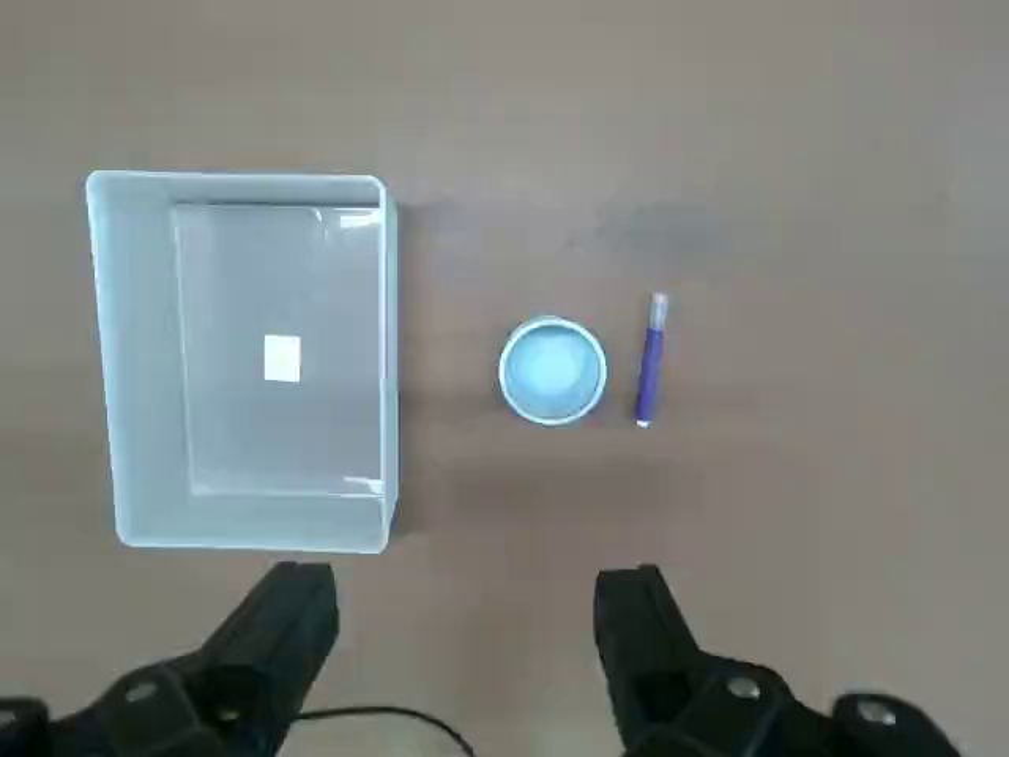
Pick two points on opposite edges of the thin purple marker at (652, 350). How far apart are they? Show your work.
Actual size ~ 13.3 cm
Edge pixels: (644, 427), (659, 294)
Size in the image = sqrt((659 - 644)**2 + (427 - 294)**2) = 134 px
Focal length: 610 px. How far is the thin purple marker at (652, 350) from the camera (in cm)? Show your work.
Distance from the camera = focal length * actual size / size in the image = 610 * 13.3 / 134 = 60.5 cm
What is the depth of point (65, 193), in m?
0.583
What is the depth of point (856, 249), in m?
0.591
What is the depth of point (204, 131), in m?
0.573
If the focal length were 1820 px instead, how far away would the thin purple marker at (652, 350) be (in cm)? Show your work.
Distance from the camera = focal length * actual size / size in the image = 1820 * 13.3 / 134 = 180.6 cm
